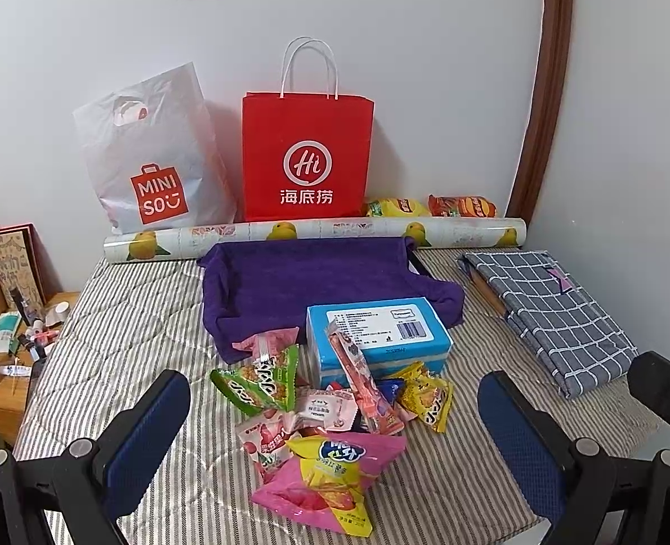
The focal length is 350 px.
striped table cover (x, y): column 144, row 334
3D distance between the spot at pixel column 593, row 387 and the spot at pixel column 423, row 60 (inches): 26.8
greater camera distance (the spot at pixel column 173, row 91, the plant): no plant visible
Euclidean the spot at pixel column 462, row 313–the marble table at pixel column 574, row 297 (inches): not in the image
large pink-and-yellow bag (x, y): column 330, row 481
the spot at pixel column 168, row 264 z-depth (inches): 22.3
